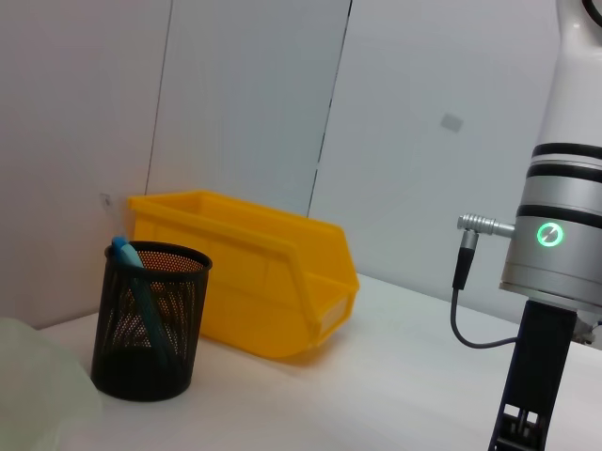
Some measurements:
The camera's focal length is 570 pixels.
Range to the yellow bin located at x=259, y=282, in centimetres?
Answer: 53.0 centimetres.
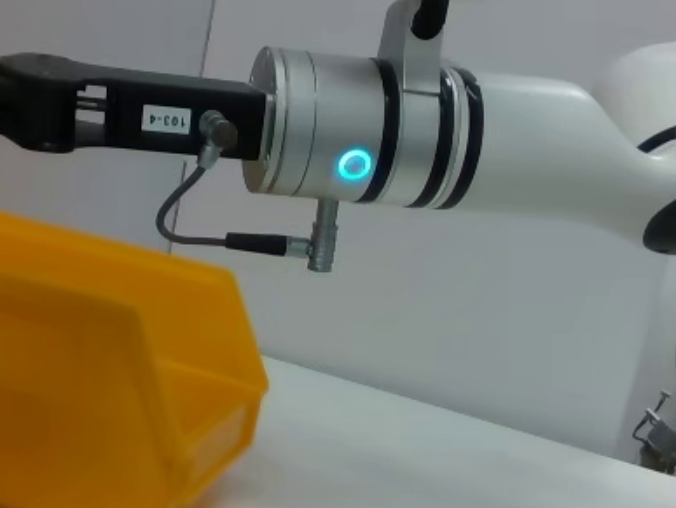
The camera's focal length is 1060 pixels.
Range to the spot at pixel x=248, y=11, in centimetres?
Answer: 89.2 centimetres.
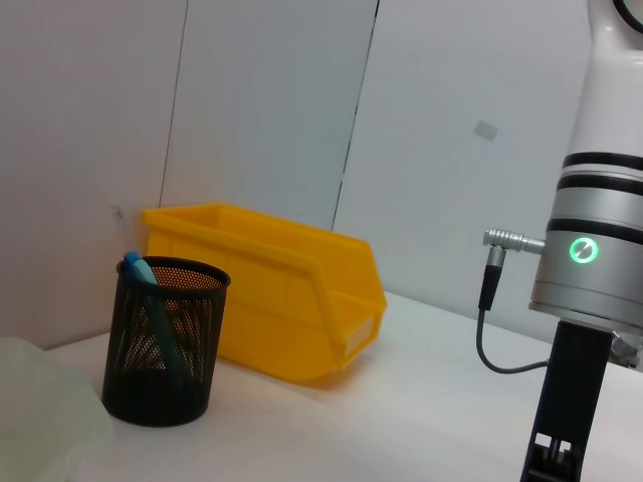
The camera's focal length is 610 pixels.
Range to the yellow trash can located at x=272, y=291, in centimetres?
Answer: 53.3 centimetres.
